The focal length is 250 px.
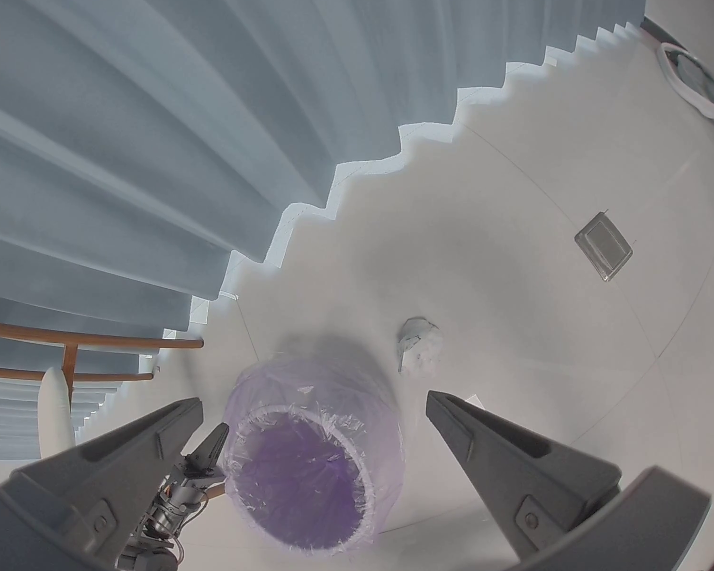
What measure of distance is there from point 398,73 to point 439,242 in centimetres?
35.4

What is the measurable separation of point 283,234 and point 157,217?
32.5cm

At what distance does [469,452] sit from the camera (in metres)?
0.072

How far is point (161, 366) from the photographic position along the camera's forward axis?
697 millimetres

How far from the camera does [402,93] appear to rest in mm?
438

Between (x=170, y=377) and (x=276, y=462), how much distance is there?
61.7 cm

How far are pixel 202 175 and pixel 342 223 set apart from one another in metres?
0.334

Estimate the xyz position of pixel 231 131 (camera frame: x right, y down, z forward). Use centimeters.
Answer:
(-21.5, -27.5, 35.4)

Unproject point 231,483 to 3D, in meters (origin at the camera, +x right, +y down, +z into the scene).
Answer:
(-0.183, 0.312, 0.285)

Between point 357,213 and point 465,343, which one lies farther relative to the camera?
point 357,213

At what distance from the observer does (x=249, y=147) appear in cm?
39.5

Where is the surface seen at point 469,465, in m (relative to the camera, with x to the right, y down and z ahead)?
(0.041, 0.062, 0.072)

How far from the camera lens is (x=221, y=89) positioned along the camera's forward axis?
254 mm

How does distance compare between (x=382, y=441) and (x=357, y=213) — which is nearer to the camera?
(x=382, y=441)

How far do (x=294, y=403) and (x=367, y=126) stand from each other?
20.79 inches

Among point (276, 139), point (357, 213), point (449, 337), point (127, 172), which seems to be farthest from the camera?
point (357, 213)

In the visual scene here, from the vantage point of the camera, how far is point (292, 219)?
64.0 centimetres

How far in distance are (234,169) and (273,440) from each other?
52.2cm

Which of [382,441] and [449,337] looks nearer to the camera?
[382,441]

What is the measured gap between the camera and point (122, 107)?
208 mm

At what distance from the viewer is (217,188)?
16.63 inches

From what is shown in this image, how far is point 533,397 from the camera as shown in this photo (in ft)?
1.295

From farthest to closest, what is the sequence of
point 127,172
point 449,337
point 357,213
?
point 357,213 → point 449,337 → point 127,172
